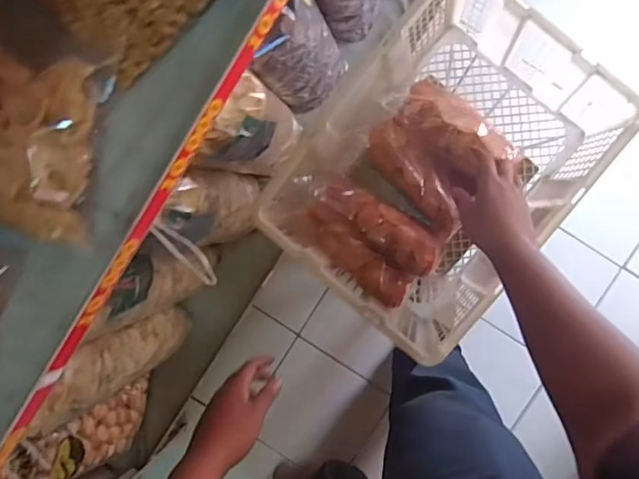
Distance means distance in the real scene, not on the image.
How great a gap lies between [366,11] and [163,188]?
0.681m

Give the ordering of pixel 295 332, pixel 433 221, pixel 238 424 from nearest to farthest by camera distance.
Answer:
pixel 238 424
pixel 433 221
pixel 295 332

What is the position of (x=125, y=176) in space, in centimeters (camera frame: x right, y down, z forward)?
(-16.6, -5.4, 47.3)

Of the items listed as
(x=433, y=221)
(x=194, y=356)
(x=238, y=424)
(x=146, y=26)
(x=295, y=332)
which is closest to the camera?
(x=146, y=26)

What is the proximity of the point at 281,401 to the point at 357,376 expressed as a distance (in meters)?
0.208

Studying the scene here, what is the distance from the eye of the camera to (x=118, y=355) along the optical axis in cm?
91.9

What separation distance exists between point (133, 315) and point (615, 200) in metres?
1.108

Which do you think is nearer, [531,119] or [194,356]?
[531,119]

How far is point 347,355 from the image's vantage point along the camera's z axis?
1.343 metres

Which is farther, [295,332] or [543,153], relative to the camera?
[295,332]

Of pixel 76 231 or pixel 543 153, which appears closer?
pixel 76 231

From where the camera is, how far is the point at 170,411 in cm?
119.3

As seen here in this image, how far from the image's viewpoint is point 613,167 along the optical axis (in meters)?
1.216

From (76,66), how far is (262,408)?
0.404m

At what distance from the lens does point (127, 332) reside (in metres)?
0.947

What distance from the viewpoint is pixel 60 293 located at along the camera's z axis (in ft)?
1.578

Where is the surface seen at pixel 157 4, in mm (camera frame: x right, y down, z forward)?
(-122, -181, 418)

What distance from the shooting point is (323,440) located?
1349mm

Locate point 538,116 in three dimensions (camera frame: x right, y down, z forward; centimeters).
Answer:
(36.7, -20.4, 83.2)

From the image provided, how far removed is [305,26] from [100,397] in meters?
0.666

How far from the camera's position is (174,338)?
1089 mm

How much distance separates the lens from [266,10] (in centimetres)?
43.4

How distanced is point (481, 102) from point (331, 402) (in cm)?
85.7
